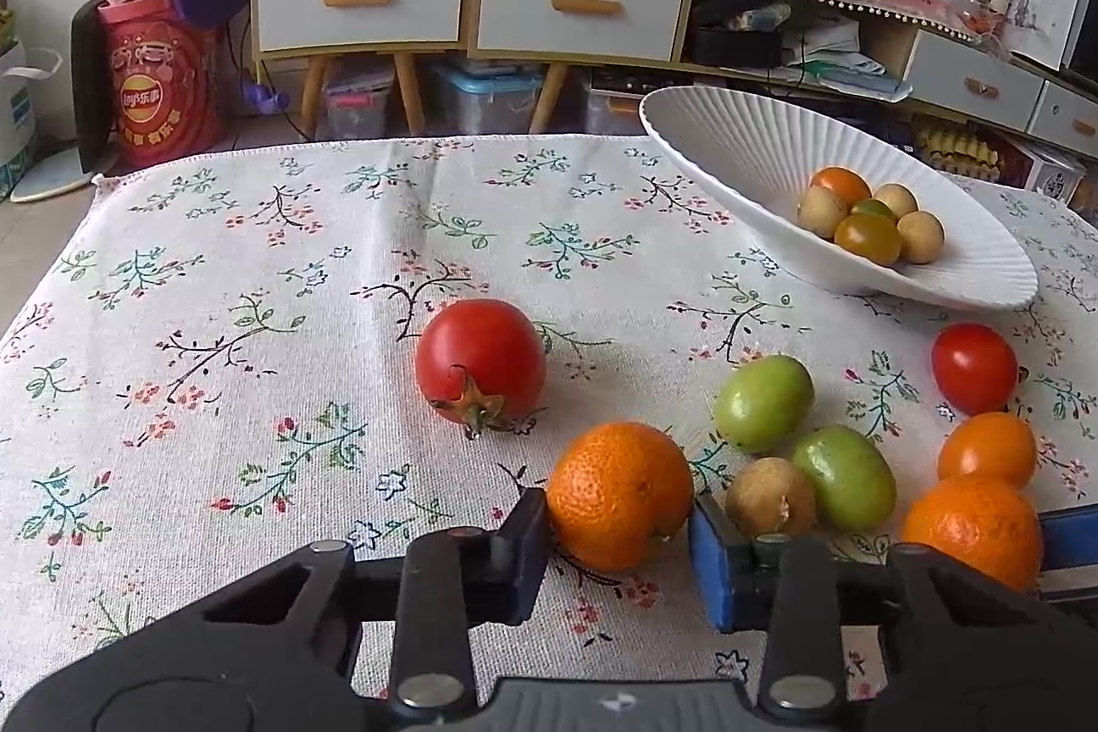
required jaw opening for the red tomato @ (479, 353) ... 37mm
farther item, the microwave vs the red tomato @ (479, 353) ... the microwave
